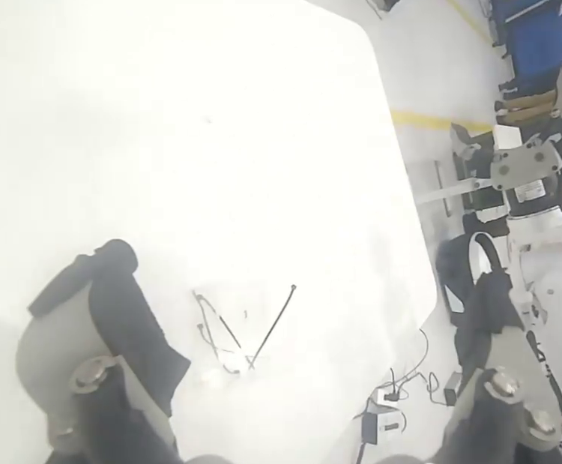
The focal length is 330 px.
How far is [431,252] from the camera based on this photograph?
237.0 cm

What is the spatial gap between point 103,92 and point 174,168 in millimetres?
79

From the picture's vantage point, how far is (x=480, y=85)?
4.066 metres

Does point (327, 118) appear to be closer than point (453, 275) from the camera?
Yes

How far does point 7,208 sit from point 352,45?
0.595 metres

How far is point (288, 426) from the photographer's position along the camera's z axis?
0.360 meters

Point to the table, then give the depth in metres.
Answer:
[77, 59], 0.304 metres

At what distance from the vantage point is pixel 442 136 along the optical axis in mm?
2971

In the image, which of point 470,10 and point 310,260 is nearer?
point 310,260

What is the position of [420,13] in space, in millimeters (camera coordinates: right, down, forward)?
(1275, -1925, 3087)

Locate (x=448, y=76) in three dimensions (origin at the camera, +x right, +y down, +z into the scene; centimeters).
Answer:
(169.7, -153.0, 335.6)

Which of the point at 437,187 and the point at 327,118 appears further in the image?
the point at 437,187

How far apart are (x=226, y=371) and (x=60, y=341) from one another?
0.263 m

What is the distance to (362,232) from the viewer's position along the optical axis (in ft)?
1.795

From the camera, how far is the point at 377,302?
53.9cm

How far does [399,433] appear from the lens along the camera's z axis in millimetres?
1626

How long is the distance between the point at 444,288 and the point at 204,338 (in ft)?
8.319

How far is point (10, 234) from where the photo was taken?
0.811 feet

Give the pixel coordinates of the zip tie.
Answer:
(273, 327)
